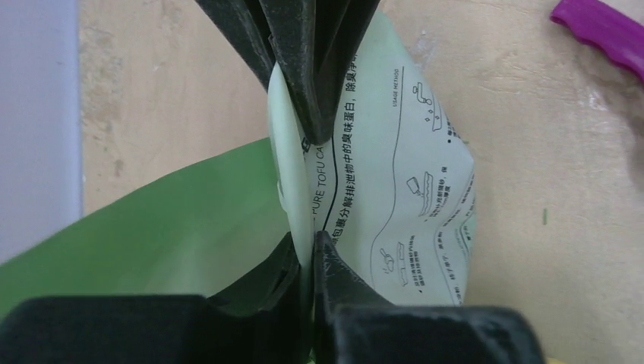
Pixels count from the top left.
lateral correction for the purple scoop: Right.
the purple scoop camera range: 21.7cm.
